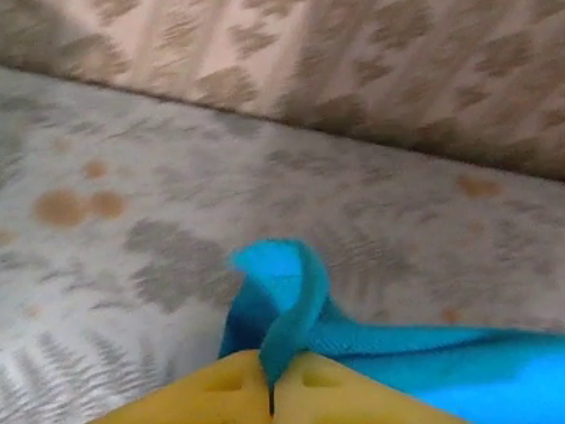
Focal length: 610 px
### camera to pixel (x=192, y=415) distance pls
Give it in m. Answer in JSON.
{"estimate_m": 0.074}

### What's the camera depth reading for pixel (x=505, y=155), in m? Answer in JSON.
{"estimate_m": 0.821}

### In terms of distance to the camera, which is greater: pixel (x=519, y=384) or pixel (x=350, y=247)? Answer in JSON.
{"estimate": "pixel (x=350, y=247)"}

